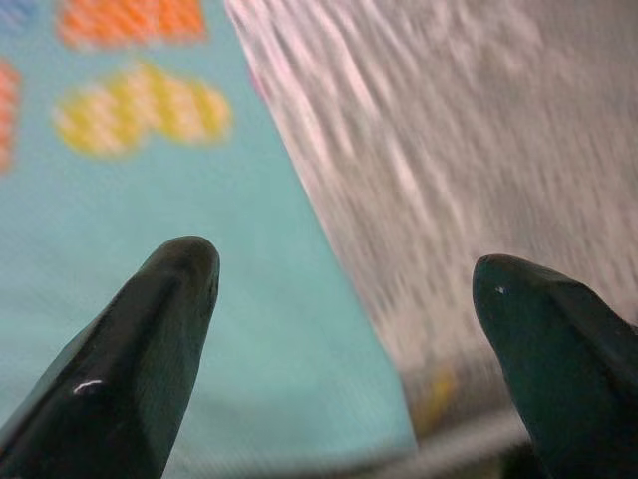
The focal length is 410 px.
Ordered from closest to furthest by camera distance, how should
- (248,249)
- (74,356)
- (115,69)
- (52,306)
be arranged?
1. (74,356)
2. (52,306)
3. (248,249)
4. (115,69)

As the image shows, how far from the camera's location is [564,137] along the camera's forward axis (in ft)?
1.26

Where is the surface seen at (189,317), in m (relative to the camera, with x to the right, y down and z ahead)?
(-0.027, 0.016, 0.081)

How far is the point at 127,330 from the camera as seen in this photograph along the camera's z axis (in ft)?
0.21

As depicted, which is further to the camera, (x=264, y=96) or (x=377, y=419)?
(x=264, y=96)

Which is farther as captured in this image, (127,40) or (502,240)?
(127,40)

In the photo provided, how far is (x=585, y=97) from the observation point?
43.8cm

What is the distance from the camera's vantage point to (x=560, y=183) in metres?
0.34

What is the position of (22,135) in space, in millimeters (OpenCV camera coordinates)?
(-209, -72, 279)

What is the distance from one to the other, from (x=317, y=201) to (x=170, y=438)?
0.22 meters

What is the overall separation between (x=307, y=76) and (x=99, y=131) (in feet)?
0.62

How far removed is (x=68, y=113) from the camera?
29.8 cm

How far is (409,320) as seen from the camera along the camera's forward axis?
9.42 inches

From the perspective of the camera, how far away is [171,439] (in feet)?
0.25

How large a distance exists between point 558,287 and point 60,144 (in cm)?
31.3

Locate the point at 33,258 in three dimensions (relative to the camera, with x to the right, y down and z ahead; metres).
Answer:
(-0.160, 0.011, 0.222)

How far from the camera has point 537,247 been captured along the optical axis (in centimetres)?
29.0

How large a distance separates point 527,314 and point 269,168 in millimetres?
239

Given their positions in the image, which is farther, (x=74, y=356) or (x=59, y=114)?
(x=59, y=114)

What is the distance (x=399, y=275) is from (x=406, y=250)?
21 mm

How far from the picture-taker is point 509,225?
300 mm

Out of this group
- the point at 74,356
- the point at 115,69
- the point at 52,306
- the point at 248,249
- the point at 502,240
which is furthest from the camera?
the point at 115,69
